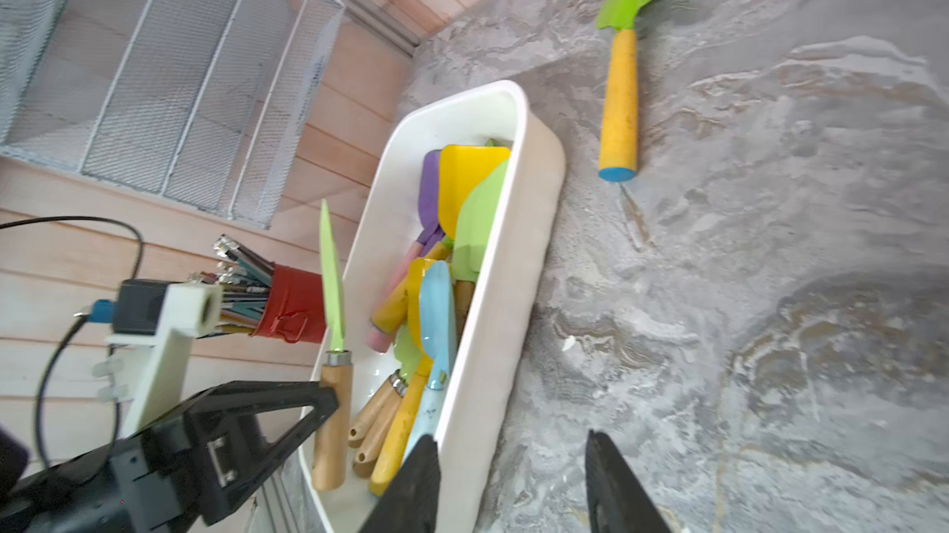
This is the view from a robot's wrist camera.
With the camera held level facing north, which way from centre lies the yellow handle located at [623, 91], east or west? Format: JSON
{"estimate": "east"}
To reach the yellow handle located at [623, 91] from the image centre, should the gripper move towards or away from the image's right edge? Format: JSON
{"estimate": "towards"}
